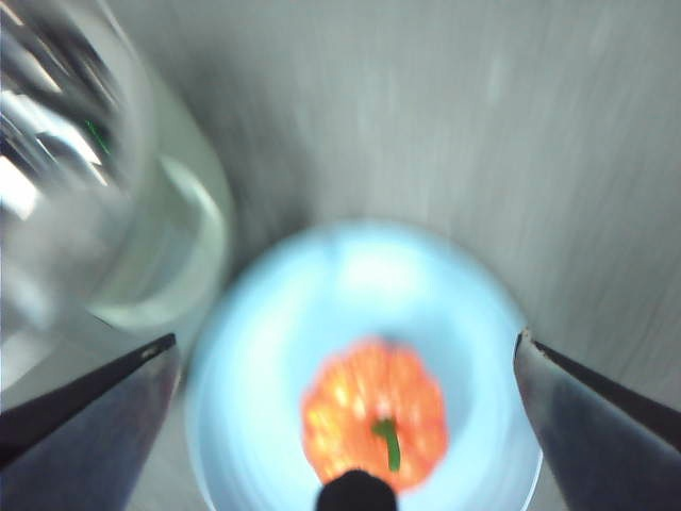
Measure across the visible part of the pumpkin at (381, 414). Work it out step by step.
Physical span ≈ 7.1 cm
Endpoints: (302, 414), (445, 414)
Span in the image = 445 - 302 = 143 px
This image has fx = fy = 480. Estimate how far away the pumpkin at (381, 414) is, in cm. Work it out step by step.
Depth = focal length · physical span / span in the image = 480 · 7.1 / 143 = 23.8 cm
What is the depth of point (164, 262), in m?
0.21
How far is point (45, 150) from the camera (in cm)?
31.8
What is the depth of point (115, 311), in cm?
19.8
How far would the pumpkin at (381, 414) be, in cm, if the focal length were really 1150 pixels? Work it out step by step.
Depth = focal length · physical span / span in the image = 1150 · 7.1 / 143 = 57.1 cm
